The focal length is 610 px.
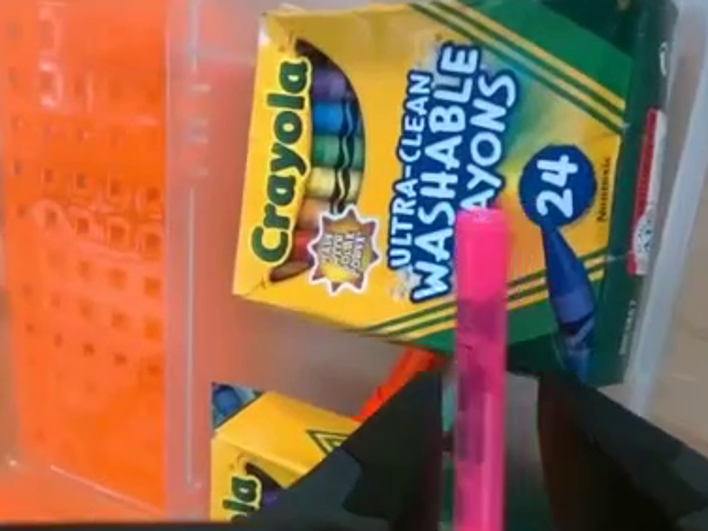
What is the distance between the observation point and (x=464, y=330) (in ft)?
0.361

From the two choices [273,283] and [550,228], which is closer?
[550,228]

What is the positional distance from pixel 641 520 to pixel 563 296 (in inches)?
2.09

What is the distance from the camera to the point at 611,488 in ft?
0.220

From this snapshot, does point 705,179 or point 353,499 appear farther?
point 705,179

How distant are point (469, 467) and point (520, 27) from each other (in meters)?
0.081

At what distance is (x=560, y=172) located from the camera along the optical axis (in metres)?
0.107

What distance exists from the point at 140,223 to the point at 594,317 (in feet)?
0.602

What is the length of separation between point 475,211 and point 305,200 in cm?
4.3

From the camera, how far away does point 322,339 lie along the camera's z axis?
0.643 feet

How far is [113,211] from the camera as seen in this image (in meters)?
0.249

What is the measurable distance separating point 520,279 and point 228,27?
0.139m

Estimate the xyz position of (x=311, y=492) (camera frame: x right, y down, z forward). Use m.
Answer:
(-0.004, 0.023, 0.063)

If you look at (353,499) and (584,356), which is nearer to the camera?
(353,499)

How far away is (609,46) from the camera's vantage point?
10.3 cm

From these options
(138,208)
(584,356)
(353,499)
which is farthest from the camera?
(138,208)

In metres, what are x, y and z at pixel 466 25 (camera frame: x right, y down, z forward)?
(0.022, -0.046, 0.116)

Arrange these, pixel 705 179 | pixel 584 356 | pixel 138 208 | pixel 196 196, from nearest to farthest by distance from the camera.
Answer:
1. pixel 584 356
2. pixel 705 179
3. pixel 196 196
4. pixel 138 208

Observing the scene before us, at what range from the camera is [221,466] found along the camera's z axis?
15.4 cm

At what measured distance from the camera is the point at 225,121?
20.8 centimetres

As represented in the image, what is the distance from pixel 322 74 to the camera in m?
0.136

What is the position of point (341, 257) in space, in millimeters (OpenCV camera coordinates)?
(-2, -2, 135)
